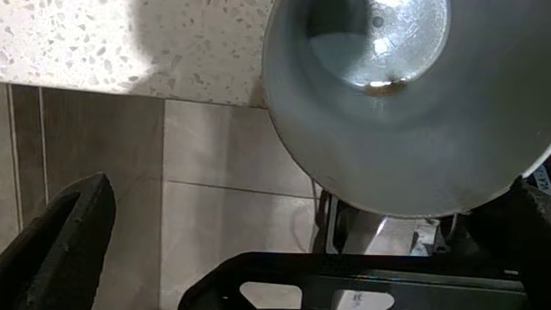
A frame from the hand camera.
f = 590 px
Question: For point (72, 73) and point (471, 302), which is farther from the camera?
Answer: The more distant is point (471, 302).

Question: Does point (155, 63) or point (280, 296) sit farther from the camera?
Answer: Point (280, 296) is farther.

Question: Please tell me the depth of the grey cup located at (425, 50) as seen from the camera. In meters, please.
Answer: 0.248 m.

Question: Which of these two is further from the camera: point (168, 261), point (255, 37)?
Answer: The more distant is point (168, 261).

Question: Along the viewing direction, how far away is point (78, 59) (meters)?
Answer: The camera is 0.262 m from point (78, 59).

